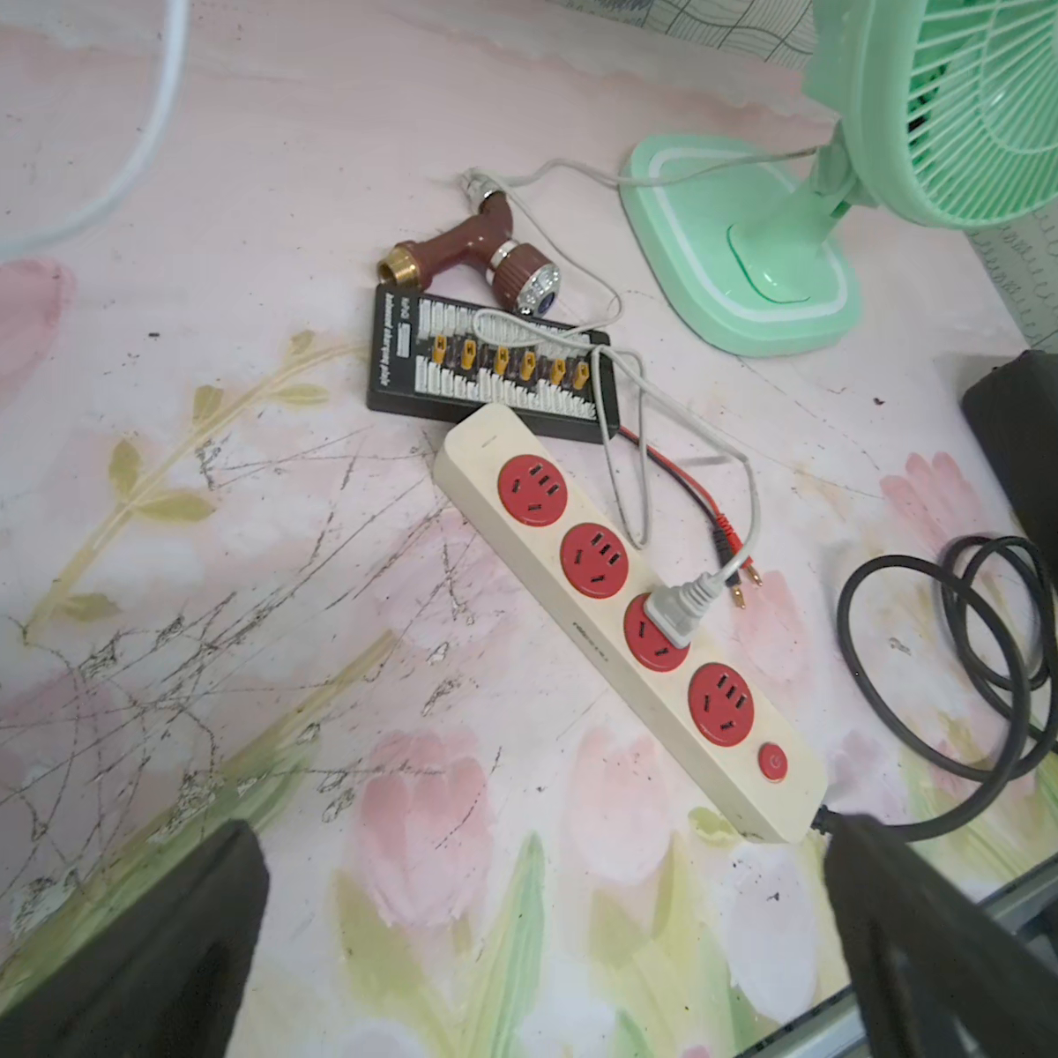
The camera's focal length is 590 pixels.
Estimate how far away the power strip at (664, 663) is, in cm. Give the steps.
True size ≈ 25.0 cm
Opposite edges: (458, 425), (808, 829)
Apparent size = √((808 − 458)² + (829 − 425)²) = 535 px
Depth = focal length × true size / apparent size = 590 × 25.0 / 535 = 27.6 cm
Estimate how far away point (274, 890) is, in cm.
22.7
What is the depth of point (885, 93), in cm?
27.8
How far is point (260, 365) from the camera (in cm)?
30.4
